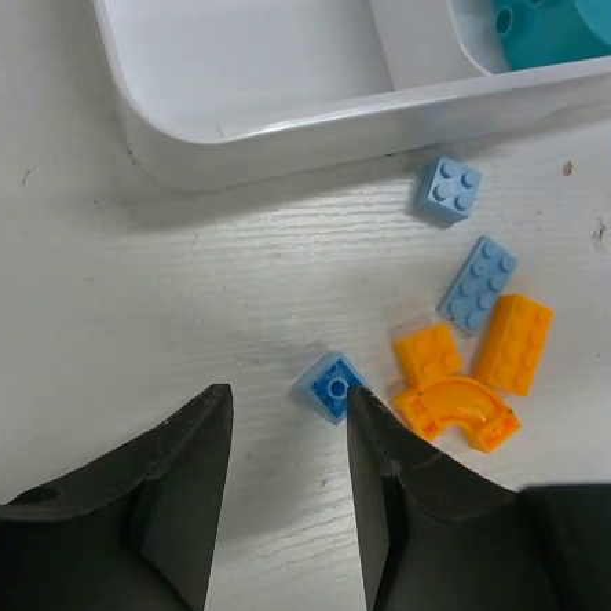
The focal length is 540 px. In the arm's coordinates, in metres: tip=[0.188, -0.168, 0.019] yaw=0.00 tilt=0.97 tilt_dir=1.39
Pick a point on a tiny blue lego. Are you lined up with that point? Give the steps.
Tiny blue lego: at (332, 386)
Where the gripper would land if lowered straight down: (283, 393)
Error right in the image ~ 0.013 m
Error up in the image ~ 0.002 m
Image right, in the arm's axes = (cos(yaw), sin(yaw)) = (cos(0.00), sin(0.00)) = (1.000, 0.000)
Image up, in the arm's axes = (-sin(yaw), cos(yaw)) = (0.000, 1.000)
Move = error right * image right + error up * image up = 0.013 * (1.000, 0.000) + 0.002 * (0.000, 1.000) = (0.013, 0.002) m
Goal = tip + move = (0.188, -0.168) + (0.013, 0.002) = (0.201, -0.166) m
Length of the move = sqrt(0.013**2 + 0.002**2) = 0.013 m
Lined up (within 0.02 m)? 0.013 < 0.02, so yes
